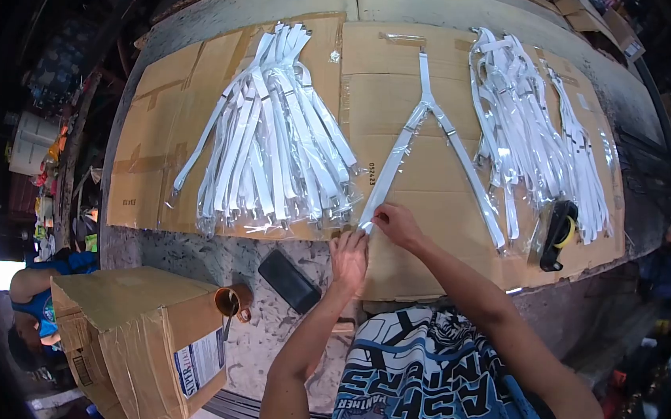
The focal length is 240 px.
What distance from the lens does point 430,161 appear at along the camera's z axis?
56.0 centimetres

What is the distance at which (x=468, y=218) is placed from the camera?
0.535 metres

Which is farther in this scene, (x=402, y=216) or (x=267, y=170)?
(x=267, y=170)

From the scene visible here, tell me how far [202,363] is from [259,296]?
0.247 meters

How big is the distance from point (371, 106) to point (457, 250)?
424mm

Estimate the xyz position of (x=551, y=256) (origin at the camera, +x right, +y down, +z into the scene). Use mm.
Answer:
(533, 119, 419)

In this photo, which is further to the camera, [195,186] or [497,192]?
[195,186]

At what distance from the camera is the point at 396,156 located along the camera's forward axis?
0.567 m

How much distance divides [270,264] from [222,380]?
417mm

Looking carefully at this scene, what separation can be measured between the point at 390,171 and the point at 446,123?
0.209m

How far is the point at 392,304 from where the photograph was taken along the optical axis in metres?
0.530

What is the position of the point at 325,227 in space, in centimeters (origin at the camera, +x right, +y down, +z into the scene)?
(-2.3, 4.2, 56.8)

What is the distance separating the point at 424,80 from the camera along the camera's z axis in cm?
58.2

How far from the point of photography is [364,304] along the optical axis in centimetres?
54.6

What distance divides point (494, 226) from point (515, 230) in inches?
2.47

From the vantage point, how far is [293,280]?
1.898 ft

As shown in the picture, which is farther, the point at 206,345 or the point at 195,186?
the point at 195,186

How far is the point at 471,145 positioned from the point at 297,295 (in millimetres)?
587

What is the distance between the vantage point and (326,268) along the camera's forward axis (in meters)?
0.577

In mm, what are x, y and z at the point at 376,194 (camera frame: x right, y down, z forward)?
(95, -34, 563)

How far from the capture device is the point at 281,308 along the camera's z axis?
57.4 cm
